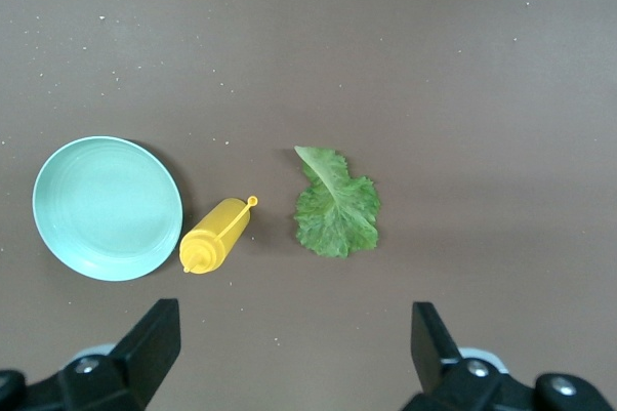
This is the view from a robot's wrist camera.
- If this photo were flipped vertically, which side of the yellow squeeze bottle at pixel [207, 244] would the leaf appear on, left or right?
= right
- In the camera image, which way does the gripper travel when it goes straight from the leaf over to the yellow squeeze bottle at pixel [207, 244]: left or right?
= left
